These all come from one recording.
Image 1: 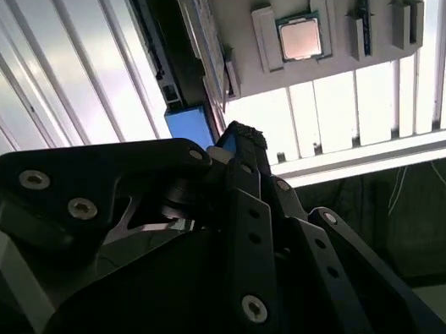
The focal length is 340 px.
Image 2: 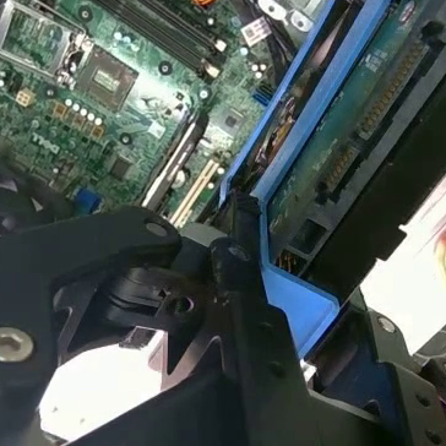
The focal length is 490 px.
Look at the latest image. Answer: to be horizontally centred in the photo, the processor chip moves right.
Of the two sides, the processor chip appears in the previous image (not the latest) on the right.
